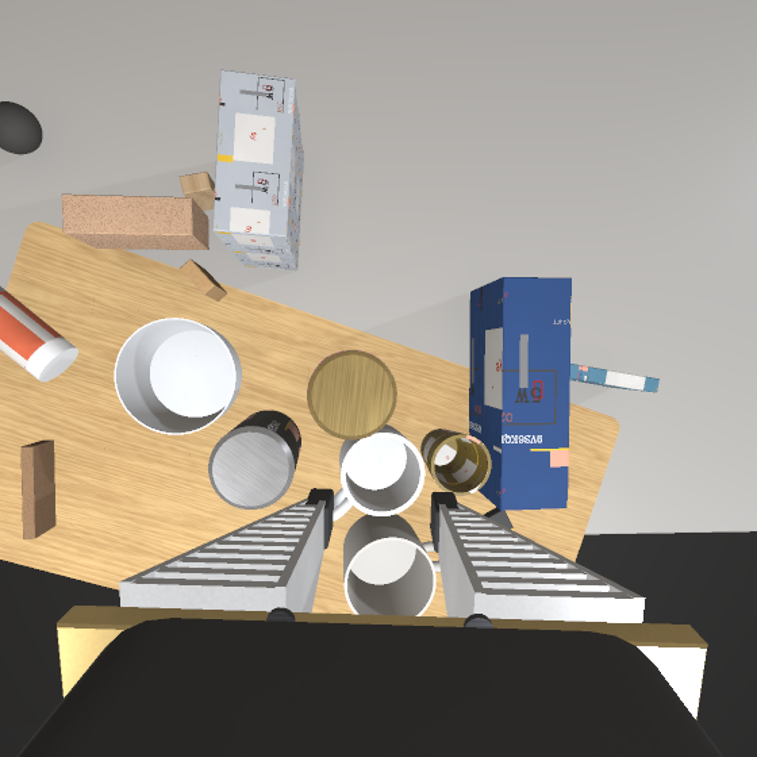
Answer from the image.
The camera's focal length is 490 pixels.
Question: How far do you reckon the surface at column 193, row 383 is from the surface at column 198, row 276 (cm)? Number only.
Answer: 11.2

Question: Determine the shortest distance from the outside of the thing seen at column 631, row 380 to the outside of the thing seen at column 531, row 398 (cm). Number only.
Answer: 0.5

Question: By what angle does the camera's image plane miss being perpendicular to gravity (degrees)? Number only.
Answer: 7

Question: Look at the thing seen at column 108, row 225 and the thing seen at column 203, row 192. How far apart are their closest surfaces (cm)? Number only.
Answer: 0.5

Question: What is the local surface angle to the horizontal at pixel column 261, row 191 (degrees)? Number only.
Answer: 0

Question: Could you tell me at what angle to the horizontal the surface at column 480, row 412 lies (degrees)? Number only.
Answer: 90

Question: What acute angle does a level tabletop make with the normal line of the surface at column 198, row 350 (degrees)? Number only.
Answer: 90

